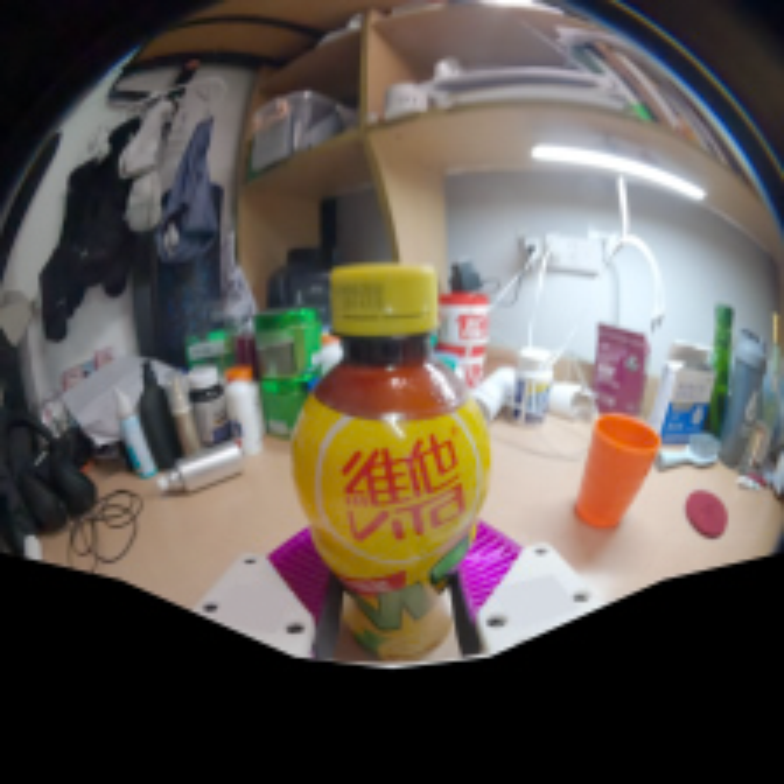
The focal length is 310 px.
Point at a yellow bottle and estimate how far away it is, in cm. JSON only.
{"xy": [390, 456], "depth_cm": 6.0}
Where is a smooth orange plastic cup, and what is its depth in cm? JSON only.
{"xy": [617, 467], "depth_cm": 19.7}
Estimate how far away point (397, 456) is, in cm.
6.0
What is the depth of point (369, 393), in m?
0.064
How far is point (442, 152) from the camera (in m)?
0.410
